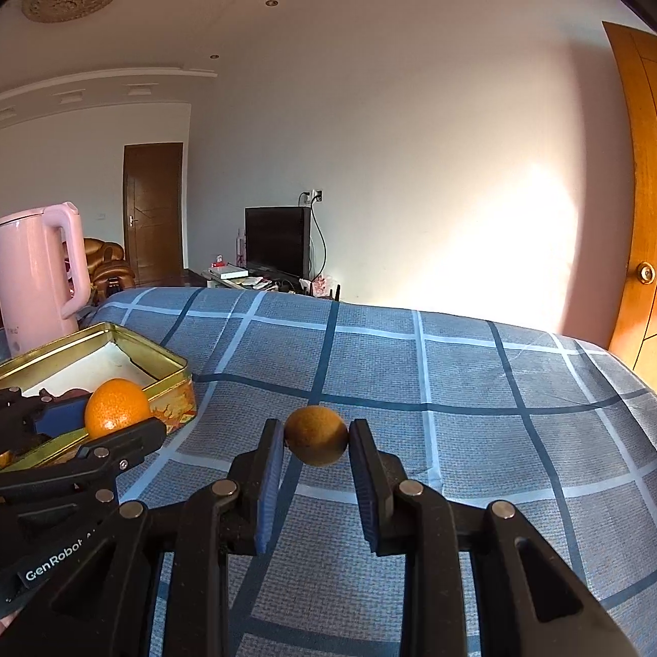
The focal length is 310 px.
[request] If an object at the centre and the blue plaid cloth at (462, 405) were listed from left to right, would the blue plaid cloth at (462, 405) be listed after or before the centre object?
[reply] after
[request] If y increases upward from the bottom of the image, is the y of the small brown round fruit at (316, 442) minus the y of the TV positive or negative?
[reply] negative
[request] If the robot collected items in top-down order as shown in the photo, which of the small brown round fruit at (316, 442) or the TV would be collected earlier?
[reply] the TV
